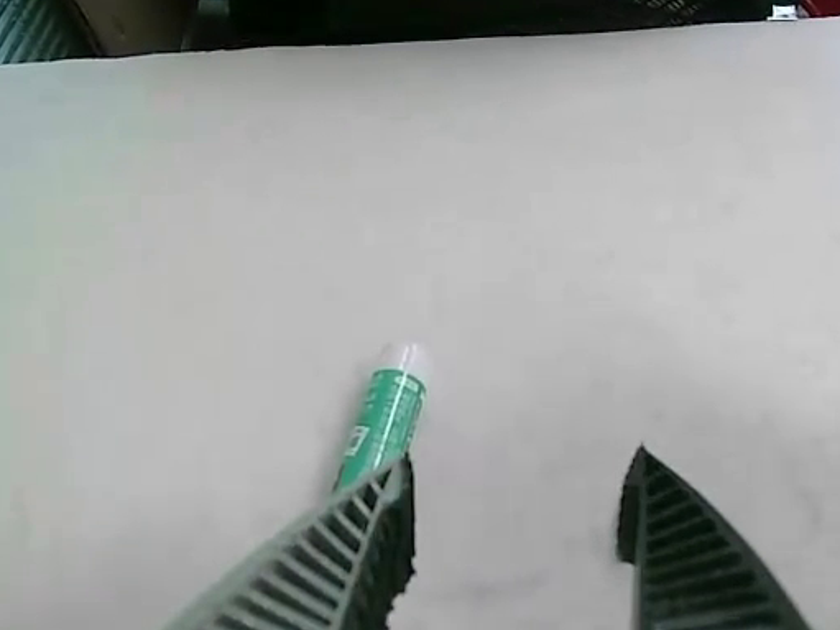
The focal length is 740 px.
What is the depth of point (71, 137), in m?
0.35
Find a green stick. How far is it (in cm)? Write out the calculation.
Pixel: (383, 423)
Edge pixels: (359, 411), (415, 431)
Size in pixels = √((415 − 359)² + (431 − 411)²) = 59 px
True size ≈ 1.9 cm
Depth = focal length × true size / size in pixels = 740 × 1.9 / 59 = 23.8 cm
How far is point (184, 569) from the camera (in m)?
0.23
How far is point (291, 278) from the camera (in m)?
0.30
